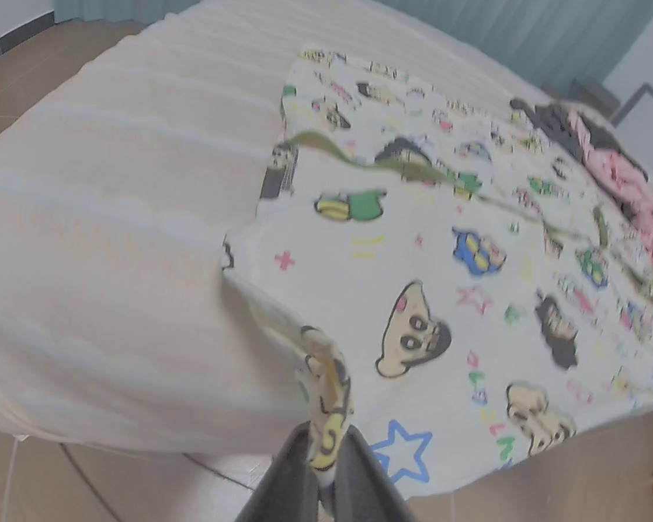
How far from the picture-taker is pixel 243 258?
123 mm

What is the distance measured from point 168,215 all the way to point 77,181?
6.0 cm

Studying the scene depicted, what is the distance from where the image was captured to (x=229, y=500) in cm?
39.0

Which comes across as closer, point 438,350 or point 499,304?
point 438,350

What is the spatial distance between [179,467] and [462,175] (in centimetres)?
56.1

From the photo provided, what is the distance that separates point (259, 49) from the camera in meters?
0.316

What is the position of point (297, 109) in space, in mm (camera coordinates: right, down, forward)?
(-24, -126, 237)

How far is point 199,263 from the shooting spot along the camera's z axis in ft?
0.435

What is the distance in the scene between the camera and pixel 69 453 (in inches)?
13.44

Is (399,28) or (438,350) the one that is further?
(399,28)

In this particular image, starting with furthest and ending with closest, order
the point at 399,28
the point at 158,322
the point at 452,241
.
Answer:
the point at 399,28 > the point at 452,241 > the point at 158,322

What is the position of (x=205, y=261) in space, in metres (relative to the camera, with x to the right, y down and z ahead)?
(-0.056, 0.000, 0.134)

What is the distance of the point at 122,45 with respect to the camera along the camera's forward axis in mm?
245

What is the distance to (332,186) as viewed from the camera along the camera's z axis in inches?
7.04

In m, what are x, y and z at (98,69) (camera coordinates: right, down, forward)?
(-0.206, -0.176, 0.206)

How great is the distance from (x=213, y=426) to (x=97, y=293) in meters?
0.096

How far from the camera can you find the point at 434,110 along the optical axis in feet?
1.141

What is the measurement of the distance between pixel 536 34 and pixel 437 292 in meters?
2.056

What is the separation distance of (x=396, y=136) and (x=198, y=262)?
0.676 ft

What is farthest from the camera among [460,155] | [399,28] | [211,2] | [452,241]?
[399,28]

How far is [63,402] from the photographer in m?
0.138

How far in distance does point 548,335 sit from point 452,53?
0.861 meters
